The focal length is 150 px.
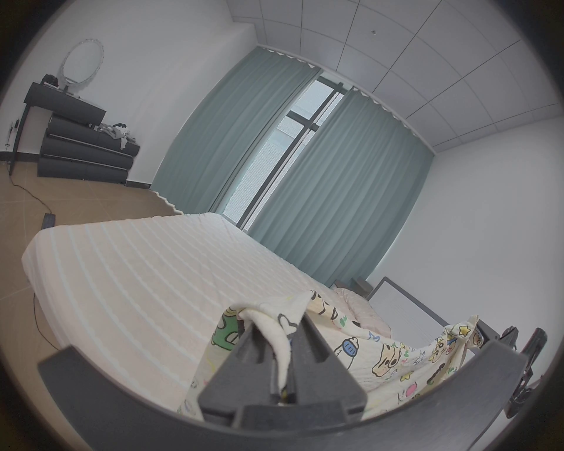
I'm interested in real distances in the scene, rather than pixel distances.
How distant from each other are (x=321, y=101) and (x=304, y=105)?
0.254 meters

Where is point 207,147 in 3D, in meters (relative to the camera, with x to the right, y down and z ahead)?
(-0.976, -1.029, 1.761)

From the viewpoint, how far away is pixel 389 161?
1.669 meters

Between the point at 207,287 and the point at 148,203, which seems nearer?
the point at 207,287

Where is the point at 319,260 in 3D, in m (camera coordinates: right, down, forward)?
(0.467, 0.436, 1.828)

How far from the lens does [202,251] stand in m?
0.763

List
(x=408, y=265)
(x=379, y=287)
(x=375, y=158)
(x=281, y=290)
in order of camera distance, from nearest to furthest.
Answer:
(x=281, y=290)
(x=408, y=265)
(x=379, y=287)
(x=375, y=158)

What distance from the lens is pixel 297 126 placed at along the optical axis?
5.926ft

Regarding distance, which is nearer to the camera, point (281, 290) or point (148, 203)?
point (281, 290)

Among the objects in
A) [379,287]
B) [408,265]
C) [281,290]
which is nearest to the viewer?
[281,290]

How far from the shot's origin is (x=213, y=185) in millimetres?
1800

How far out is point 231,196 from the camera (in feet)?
5.893

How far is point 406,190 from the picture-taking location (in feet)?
5.554

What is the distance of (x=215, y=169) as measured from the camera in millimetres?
1782

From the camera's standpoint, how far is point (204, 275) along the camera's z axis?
61.2 centimetres

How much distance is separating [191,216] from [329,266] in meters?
1.619

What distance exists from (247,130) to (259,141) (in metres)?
0.242

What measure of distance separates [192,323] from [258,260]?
776 mm

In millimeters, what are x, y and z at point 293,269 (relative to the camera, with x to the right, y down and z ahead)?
(109, 421, 1403)

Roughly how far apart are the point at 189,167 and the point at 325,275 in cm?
230.9

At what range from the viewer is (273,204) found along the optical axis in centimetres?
180.6

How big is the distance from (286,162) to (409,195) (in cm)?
175.3

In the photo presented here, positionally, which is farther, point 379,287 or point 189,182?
point 189,182
